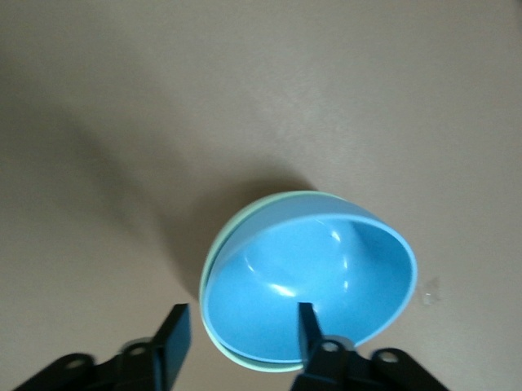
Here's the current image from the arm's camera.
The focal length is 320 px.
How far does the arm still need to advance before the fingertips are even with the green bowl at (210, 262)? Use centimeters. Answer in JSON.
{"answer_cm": 3.9}
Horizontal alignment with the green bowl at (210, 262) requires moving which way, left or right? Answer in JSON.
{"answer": "left"}
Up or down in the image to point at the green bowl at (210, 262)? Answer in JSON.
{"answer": "up"}
